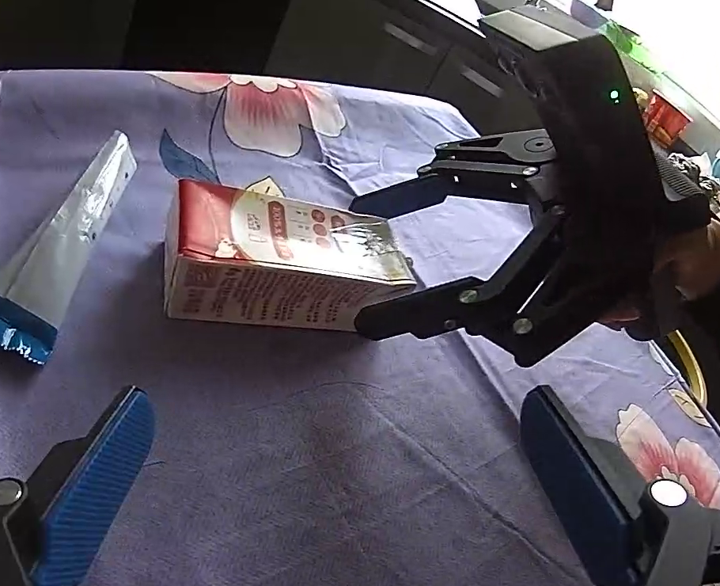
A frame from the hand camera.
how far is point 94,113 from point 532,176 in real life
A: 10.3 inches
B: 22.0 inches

A

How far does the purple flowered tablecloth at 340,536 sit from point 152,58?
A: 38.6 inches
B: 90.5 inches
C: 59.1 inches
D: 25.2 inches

C

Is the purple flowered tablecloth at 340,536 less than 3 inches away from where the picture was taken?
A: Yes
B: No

B

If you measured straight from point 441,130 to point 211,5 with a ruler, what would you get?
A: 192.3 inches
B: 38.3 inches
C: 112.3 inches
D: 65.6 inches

B

